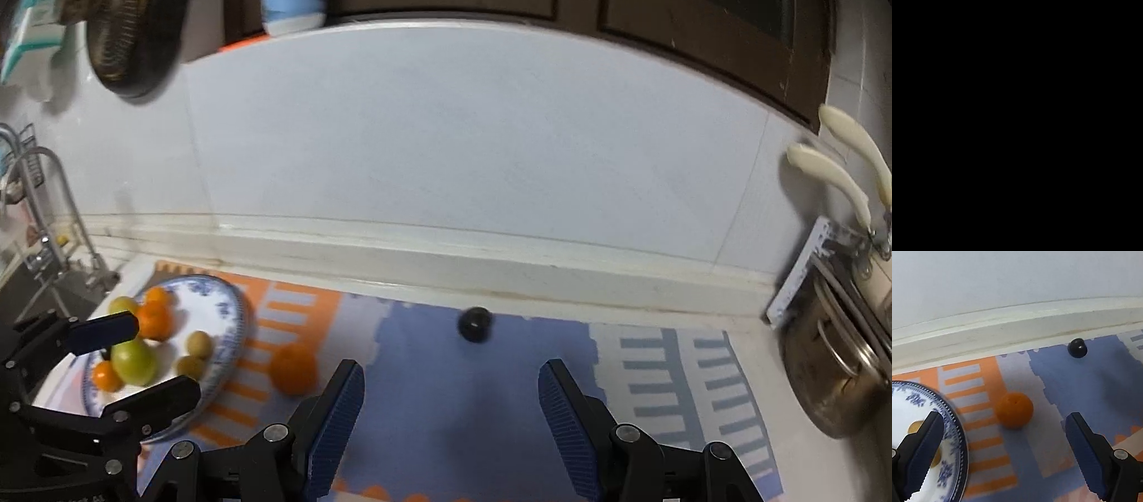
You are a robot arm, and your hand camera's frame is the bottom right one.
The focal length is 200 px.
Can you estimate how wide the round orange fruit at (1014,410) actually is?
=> Probably around 41 millimeters.
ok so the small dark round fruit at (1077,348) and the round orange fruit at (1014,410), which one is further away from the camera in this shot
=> I'd go with the small dark round fruit.
